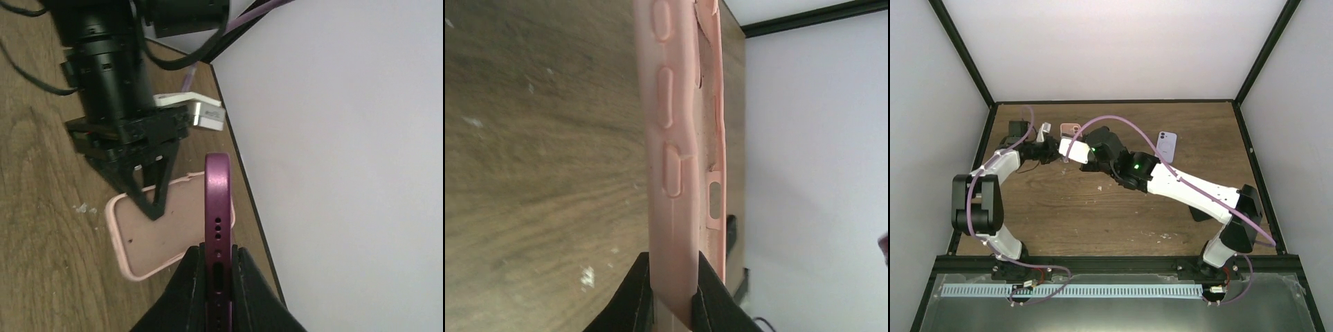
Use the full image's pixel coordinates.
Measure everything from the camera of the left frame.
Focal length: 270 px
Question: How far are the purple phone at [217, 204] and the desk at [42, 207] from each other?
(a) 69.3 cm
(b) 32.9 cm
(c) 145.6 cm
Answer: (b) 32.9 cm

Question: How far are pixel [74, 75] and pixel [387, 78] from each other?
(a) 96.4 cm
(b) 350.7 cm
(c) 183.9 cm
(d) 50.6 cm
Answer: (d) 50.6 cm

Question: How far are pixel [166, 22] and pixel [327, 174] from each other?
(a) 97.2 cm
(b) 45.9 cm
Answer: (b) 45.9 cm

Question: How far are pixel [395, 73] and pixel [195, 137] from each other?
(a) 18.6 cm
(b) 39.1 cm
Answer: (b) 39.1 cm

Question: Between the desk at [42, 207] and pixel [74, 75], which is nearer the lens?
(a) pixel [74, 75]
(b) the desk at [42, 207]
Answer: (a) pixel [74, 75]

